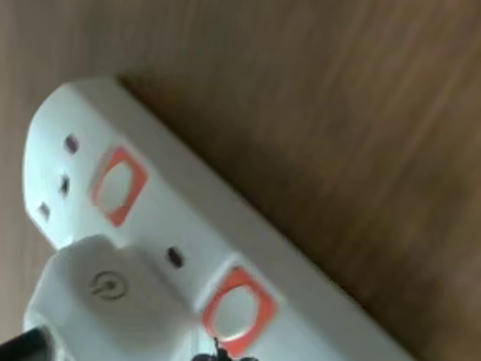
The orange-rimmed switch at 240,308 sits fourteen centimetres from the camera.
